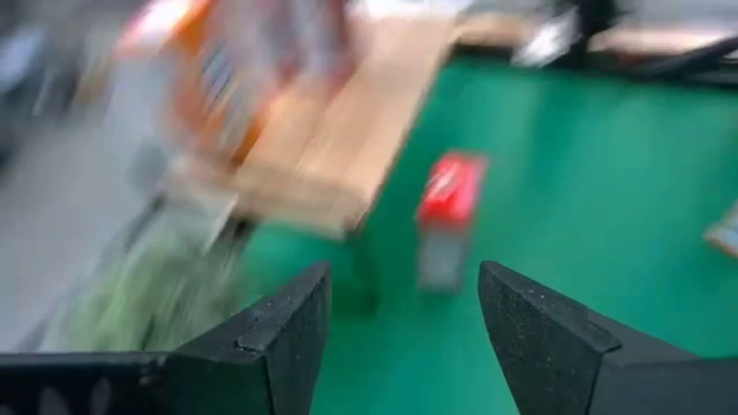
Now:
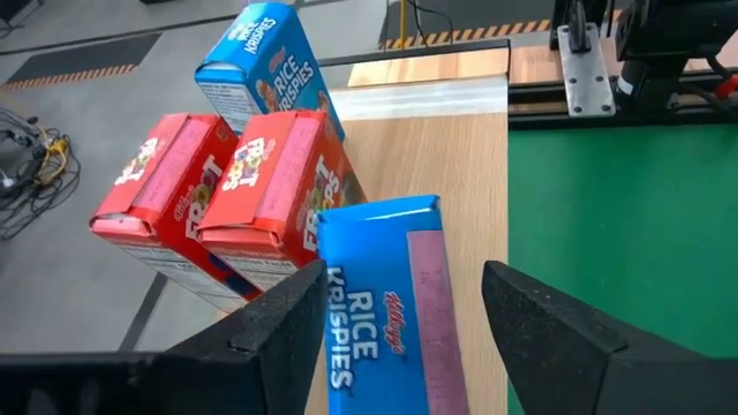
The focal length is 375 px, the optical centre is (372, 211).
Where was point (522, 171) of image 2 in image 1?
[478, 91]
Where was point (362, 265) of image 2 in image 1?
out of view
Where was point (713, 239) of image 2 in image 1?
[589, 143]
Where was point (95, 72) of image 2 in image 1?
hidden
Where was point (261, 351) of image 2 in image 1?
on the gripper
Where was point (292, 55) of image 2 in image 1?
out of view
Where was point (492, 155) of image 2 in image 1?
[444, 32]
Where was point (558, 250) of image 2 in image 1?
[486, 136]
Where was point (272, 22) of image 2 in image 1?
out of view
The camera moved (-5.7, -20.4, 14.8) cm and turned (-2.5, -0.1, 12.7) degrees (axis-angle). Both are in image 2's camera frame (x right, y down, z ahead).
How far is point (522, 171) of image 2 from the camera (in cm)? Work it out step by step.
Match in image 1: (478, 91)
Lens distortion: small
With the camera's turn undone = (478, 91) rotated by (2.5, 0.1, -12.7) degrees = (449, 52)
Parallax in y = 52 − 171 = -119 px
Pixels from centre = 52 − 211 = -159 px
Depth = (focal length × move down − pixels from centre × move ahead) ÷ parallax = (375 × (-20.4) − (-159) × 14.8) ÷ (-119) = (-7650 − (-2353.2)) ÷ (-119) = -5296.8 ÷ (-119) = 44.5 cm
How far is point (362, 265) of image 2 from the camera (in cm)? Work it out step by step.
Match in image 1: out of view, so can't triangulate
Depth ≈ 11.9 cm
